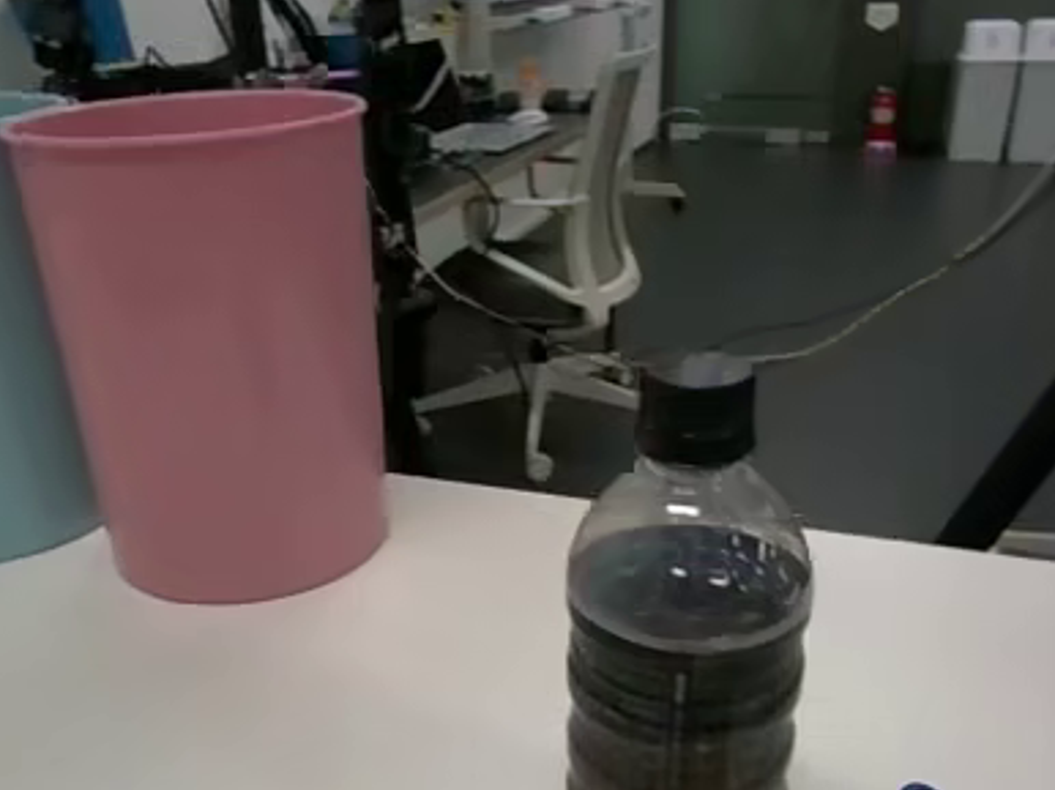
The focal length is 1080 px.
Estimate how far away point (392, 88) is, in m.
1.001
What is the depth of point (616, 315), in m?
3.646
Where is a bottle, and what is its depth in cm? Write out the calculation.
Location: (687, 709)
Opposite edges: (567, 658), (804, 658)
Apparent span = 804 − 567 = 237 px
Physical span ≈ 6.6 cm
Depth = focal length × physical span / apparent span = 1080 × 6.6 / 237 = 30.1 cm
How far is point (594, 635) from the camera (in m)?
0.290
